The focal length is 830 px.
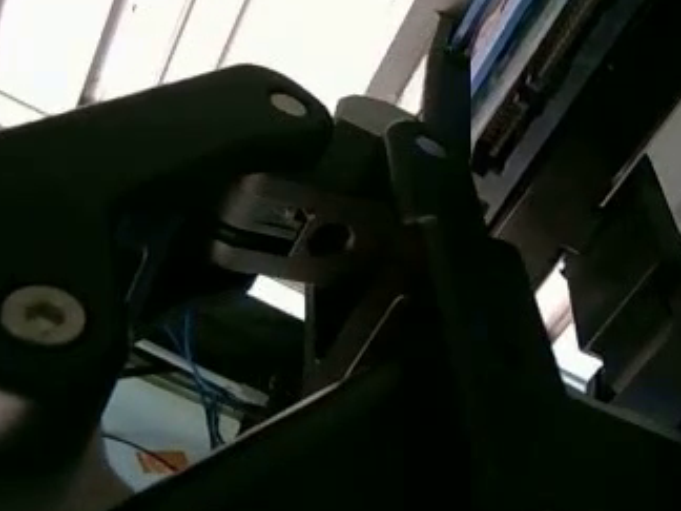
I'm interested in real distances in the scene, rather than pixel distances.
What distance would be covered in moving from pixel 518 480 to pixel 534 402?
1.1 centimetres

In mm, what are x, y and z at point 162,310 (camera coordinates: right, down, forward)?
(-22, 7, 110)

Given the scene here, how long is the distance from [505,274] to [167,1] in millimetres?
230

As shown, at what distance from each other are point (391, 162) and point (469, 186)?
11 millimetres

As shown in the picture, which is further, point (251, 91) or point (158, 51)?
point (158, 51)

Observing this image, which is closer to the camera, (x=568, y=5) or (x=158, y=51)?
(x=568, y=5)

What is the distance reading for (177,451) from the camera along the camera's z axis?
1490mm

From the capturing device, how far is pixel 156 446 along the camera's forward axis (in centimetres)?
149.4

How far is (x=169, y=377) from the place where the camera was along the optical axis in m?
1.369

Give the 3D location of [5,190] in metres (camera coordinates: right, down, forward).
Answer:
(-0.031, -0.006, 0.082)

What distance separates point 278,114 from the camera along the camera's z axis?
0.352 feet

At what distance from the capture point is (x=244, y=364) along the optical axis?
1.494m

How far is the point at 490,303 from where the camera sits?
89mm

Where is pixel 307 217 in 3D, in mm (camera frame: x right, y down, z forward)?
(-4, -5, 111)

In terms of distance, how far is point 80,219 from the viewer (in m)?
0.081

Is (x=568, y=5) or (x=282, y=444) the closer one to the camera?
(x=282, y=444)

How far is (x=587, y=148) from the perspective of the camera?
0.403 feet

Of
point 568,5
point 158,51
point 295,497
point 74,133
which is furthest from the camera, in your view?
point 158,51

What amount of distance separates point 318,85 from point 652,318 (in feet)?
0.654

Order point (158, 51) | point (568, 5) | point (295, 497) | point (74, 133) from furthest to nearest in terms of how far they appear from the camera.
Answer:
point (158, 51) → point (568, 5) → point (74, 133) → point (295, 497)

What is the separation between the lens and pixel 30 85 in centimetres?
32.2

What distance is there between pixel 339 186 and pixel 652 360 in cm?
5.0

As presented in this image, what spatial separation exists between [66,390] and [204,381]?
1.194m
